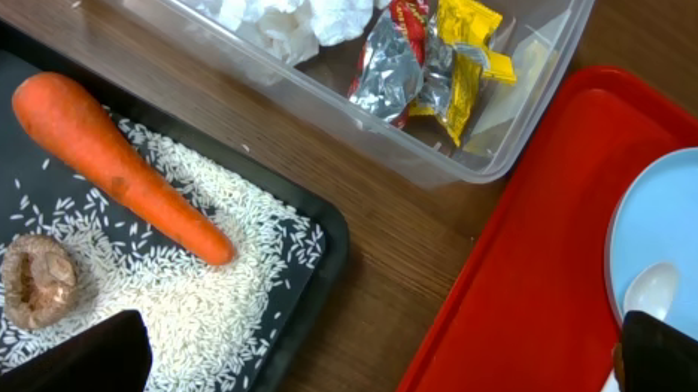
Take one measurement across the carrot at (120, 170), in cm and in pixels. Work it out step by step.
Real span ≈ 14.7 cm
Endpoints: (23, 82), (222, 263)
Apparent span = √((222 - 23)² + (263 - 82)²) = 269 px
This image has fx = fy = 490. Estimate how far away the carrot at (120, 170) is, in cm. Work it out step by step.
Depth = focal length × real span / apparent span = 490 × 14.7 / 269 = 26.8 cm
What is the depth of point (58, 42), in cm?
30.8
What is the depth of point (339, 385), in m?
0.30
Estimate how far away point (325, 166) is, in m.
0.33
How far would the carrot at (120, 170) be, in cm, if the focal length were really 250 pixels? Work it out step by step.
Depth = focal length × real span / apparent span = 250 × 14.7 / 269 = 13.7 cm
